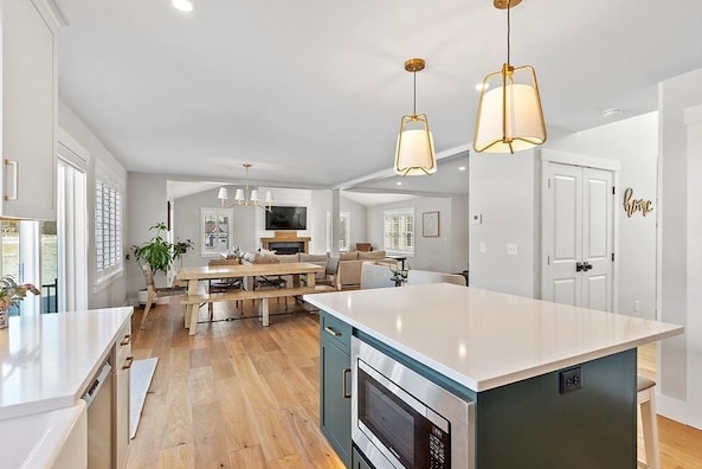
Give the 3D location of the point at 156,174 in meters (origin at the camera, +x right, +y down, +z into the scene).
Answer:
(-3.53, -1.09, 6.48)

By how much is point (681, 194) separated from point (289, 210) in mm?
9672

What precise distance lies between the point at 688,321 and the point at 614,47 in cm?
184

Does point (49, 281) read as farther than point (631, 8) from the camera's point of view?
Yes

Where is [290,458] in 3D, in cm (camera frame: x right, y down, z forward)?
(-34, 127, 200)

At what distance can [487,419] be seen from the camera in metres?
1.02

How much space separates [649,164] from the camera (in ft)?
13.5

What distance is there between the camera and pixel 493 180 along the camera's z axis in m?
3.85

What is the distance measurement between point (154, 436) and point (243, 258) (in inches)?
196

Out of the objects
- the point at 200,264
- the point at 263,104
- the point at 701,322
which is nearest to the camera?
the point at 701,322

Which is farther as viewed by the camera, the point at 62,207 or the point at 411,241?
the point at 411,241

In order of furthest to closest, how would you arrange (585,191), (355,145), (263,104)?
(355,145), (585,191), (263,104)

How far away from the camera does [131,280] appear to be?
6.30 m

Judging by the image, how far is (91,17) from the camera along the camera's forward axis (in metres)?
1.81

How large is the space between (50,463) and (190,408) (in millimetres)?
2114

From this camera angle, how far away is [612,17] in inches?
70.2

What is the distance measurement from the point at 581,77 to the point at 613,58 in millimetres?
271

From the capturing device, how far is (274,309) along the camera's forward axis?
19.0 ft

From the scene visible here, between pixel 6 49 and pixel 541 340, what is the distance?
215 centimetres

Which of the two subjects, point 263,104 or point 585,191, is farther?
point 585,191

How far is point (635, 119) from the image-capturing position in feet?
13.1

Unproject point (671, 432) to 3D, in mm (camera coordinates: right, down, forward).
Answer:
(2060, 1273, 2260)

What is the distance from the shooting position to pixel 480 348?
3.91 ft
